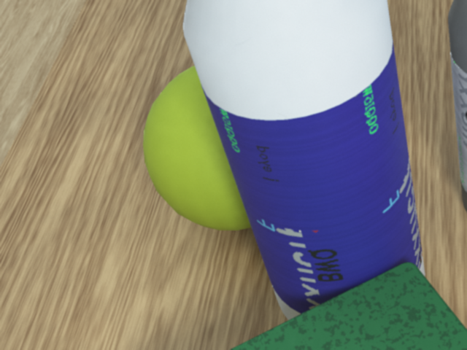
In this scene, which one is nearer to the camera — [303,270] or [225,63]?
[225,63]

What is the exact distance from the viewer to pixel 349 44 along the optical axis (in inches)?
9.14

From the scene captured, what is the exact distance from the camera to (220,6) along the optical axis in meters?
0.23

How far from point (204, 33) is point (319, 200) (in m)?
0.07

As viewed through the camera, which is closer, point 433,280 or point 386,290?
point 386,290

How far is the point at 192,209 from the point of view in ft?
1.15

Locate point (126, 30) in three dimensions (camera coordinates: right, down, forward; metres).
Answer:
(-0.070, -0.094, 0.533)

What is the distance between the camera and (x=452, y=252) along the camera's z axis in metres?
0.34

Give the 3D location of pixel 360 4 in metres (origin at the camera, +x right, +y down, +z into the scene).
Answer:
(0.036, -0.049, 0.232)

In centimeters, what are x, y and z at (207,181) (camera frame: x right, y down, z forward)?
(-1.1, 0.3, 33.8)

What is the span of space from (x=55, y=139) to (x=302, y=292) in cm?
21.5

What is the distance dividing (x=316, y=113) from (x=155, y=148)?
0.398ft

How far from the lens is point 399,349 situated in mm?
273

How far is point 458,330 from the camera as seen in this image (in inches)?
10.72

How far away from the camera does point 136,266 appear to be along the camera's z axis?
1.258 ft

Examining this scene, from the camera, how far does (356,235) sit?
11.12 inches

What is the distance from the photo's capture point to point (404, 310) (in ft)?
0.93

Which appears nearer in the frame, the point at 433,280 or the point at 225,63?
the point at 225,63

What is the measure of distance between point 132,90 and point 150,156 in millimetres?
139

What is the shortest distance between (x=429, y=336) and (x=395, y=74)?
3.48 inches

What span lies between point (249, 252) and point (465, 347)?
0.13 meters

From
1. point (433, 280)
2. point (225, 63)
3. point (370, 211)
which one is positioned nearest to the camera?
point (225, 63)

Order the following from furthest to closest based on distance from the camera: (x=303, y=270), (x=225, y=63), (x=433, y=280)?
(x=433, y=280), (x=303, y=270), (x=225, y=63)
